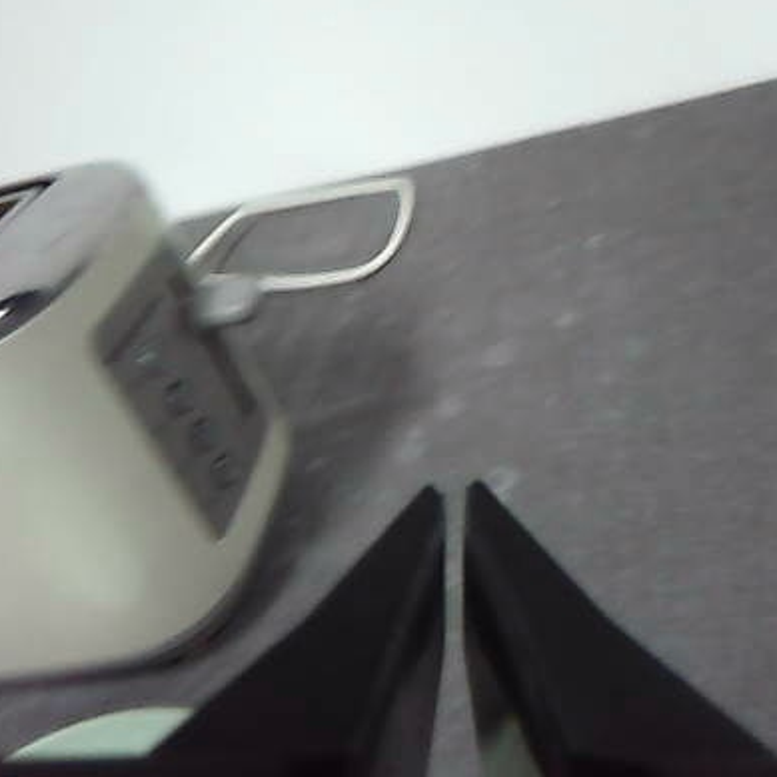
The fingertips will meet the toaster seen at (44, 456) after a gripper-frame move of 5.6 inches left, 3.7 inches down and 6.7 inches forward.
